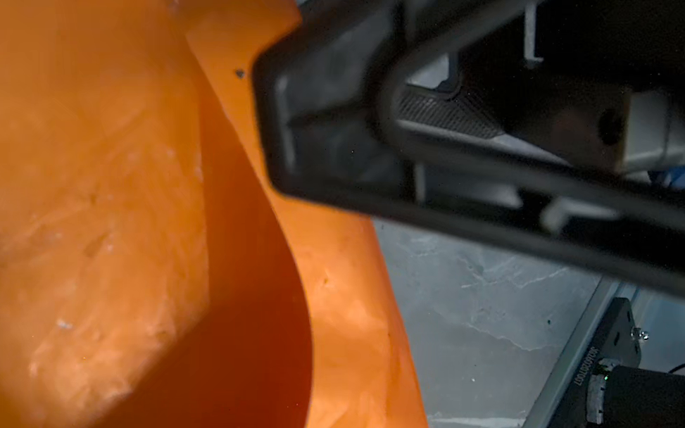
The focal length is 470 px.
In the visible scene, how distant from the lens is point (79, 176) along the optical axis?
6.8 centimetres

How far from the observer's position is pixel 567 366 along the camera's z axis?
15.92 inches

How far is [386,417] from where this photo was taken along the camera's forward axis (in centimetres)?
12.3

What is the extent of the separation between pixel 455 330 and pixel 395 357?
18.2cm

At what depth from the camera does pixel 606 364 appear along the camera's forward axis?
16.62 inches

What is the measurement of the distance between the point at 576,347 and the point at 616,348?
2.55 inches

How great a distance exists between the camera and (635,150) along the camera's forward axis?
11.0 centimetres

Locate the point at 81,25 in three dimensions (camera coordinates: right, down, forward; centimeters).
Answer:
(-4.0, -2.7, 6.8)

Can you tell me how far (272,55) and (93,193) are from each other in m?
0.041

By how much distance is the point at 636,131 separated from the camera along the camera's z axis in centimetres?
10.9

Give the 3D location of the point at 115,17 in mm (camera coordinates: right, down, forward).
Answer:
(-36, -29, 71)

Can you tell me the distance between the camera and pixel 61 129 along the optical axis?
0.066 m

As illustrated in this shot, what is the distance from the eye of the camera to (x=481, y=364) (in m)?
0.318

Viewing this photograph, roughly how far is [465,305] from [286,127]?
0.277 meters

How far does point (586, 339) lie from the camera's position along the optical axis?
43.4 cm

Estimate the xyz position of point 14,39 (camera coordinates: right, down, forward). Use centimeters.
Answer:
(-4.7, -2.3, 6.2)
